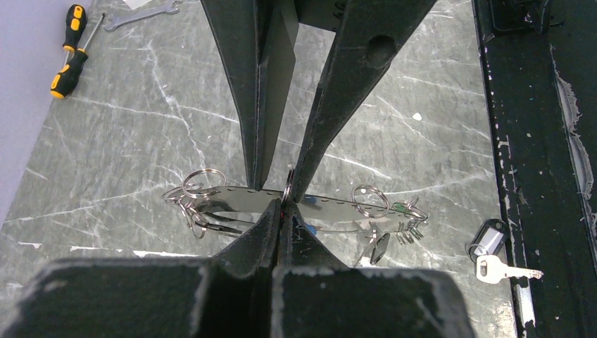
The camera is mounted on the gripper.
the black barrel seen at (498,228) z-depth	0.290 metres
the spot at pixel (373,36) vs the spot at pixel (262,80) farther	the spot at pixel (262,80)
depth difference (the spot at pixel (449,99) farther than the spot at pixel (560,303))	0.088 metres
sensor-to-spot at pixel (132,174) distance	0.446 metres
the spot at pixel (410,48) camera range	0.384 metres
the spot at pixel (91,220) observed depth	0.439 metres
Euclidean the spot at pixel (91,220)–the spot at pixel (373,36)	0.494 metres
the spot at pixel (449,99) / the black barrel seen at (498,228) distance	0.150 metres
